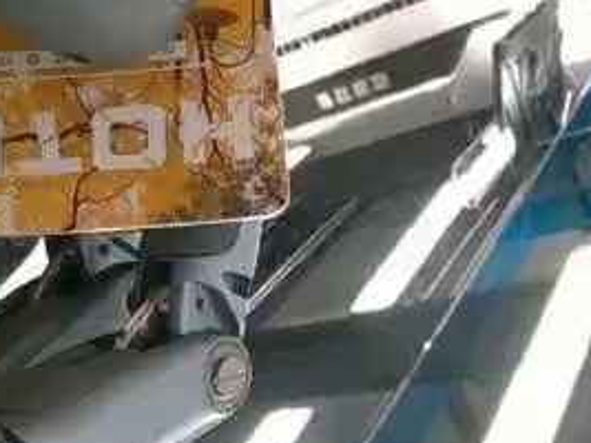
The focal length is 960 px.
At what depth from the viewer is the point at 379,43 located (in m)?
7.48

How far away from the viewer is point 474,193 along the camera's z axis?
4706mm

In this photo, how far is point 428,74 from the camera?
720.2 cm

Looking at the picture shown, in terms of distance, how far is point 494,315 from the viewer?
395.9 centimetres

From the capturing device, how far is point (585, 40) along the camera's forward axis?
5.82 meters

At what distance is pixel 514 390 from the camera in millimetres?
3069

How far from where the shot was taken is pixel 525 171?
4796 mm

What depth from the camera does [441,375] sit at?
3.49 m
